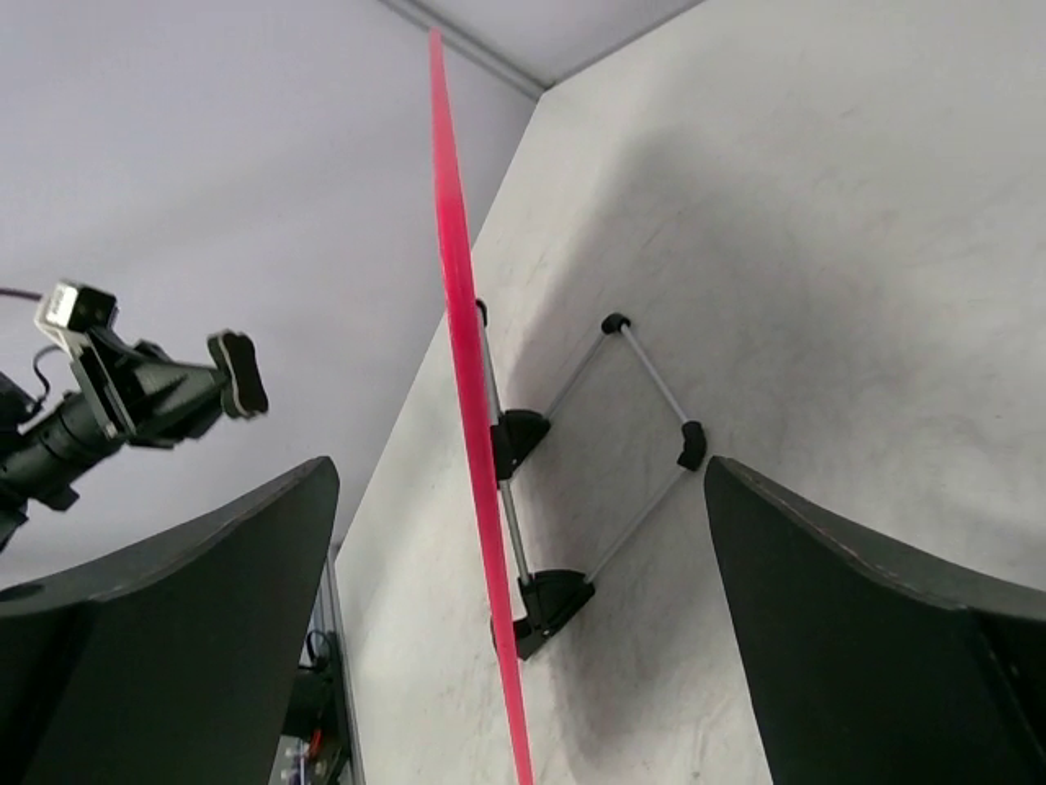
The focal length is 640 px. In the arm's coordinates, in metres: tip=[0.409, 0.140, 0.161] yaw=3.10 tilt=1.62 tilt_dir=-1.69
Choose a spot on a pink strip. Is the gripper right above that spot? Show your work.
Pink strip: pixel (463, 318)
Where the gripper would land: (906, 631)
Gap right in the image ≈ 0.017 m, ignoring height (the point only appears left of the landing spot because of the viewpoint)
Gap up in the image ≈ 0.023 m
Image right, in the arm's axes = (cos(yaw), sin(yaw)) = (cos(3.10), sin(3.10)) = (-0.999, 0.042)
Image up, in the arm's axes = (-sin(yaw), cos(yaw)) = (-0.042, -0.999)
Move = gap right · image right + gap up · image up = 0.017 · (-0.999, 0.042) + 0.023 · (-0.042, -0.999) = (-0.018, -0.022) m
Goal = tip + move = (0.409, 0.140) + (-0.018, -0.022) = (0.391, 0.118) m
Distance to move = √((-0.018)² + (-0.022)²) = 0.028 m
Lined up (within 0.02 m)? 0.028 ≥ 0.02, so no
